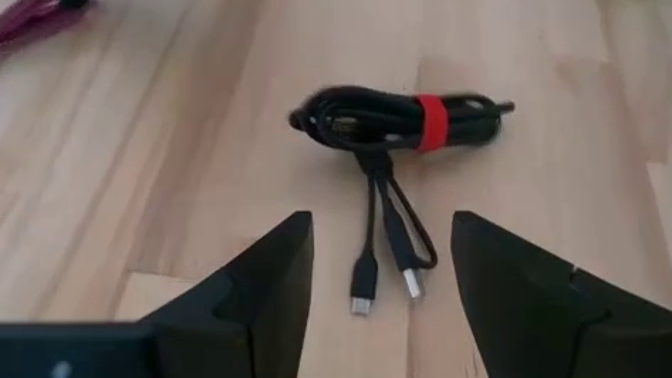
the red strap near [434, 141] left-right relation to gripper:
right
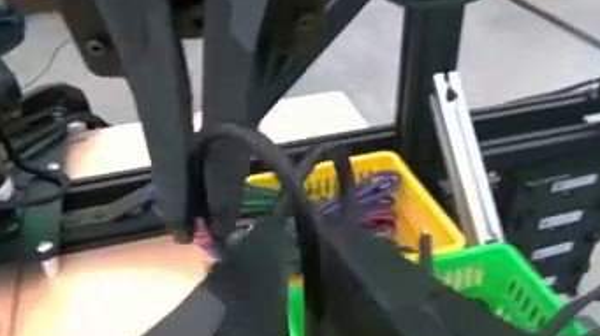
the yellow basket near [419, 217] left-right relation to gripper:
right
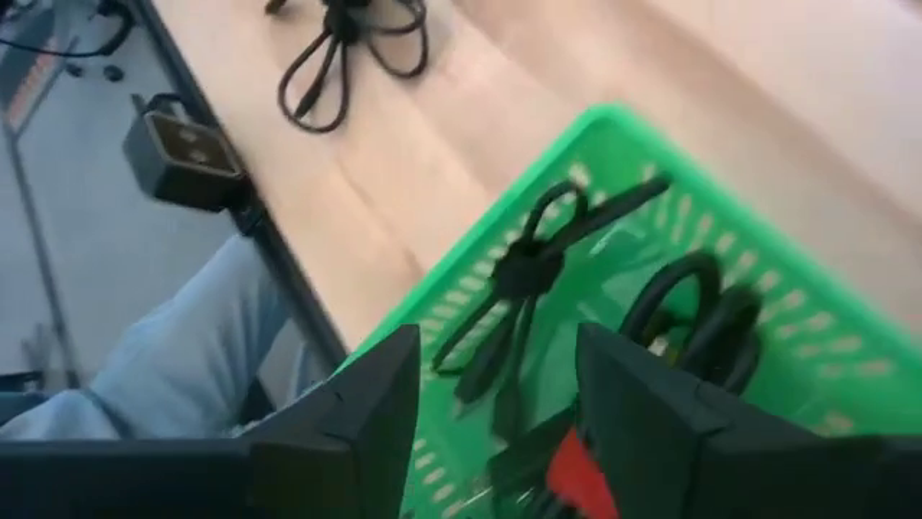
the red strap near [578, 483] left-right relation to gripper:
right
